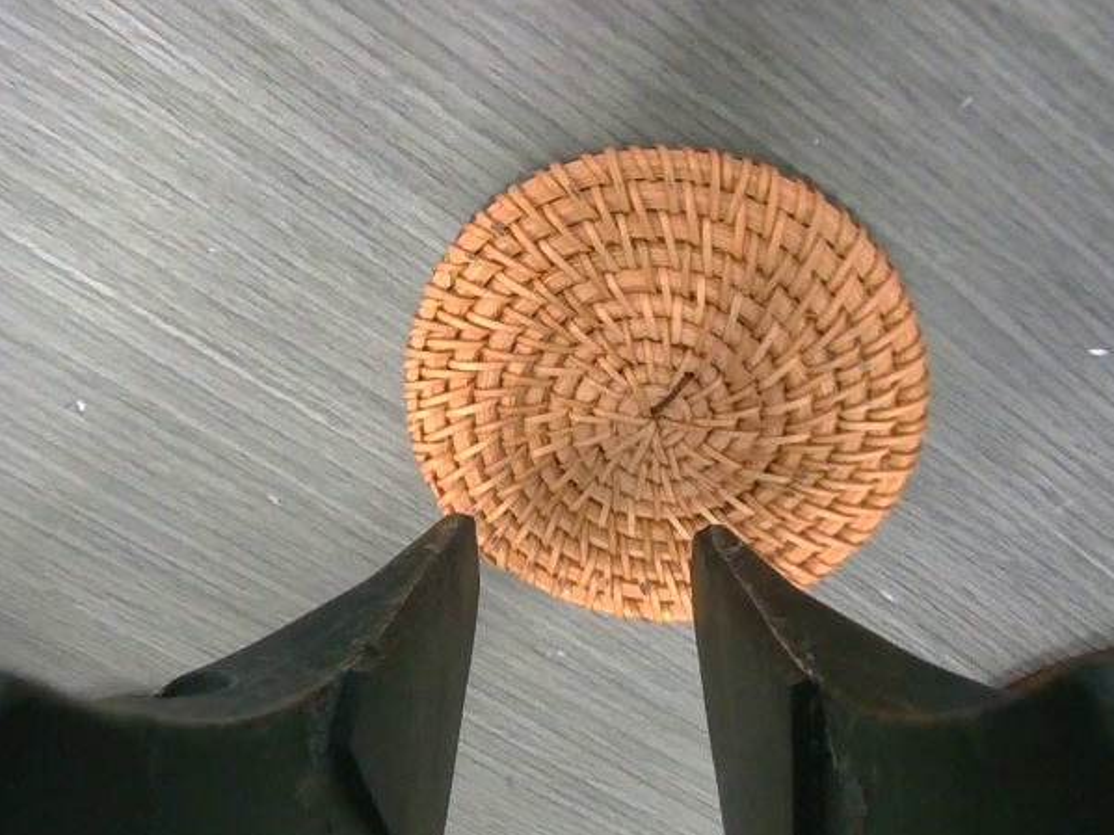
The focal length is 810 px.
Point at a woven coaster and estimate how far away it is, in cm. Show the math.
Position in the image: (664, 352)
Opposite edges: (414, 452), (909, 309)
Apparent size = √((909 − 414)² + (452 − 309)²) = 515 px
Actual size ≈ 9.8 cm
Depth = focal length × actual size / apparent size = 810 × 9.8 / 515 = 15.4 cm
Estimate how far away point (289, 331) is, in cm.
16.0
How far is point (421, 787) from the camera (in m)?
0.10
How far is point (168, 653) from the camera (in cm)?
19.9
